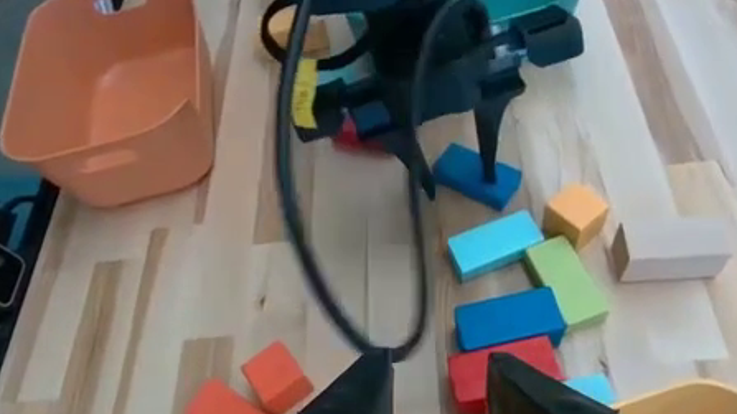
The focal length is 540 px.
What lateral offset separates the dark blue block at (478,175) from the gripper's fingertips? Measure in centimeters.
Estimate: 5.2 cm right.
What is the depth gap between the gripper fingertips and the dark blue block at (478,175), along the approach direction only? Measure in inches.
Something like 11.6 in.
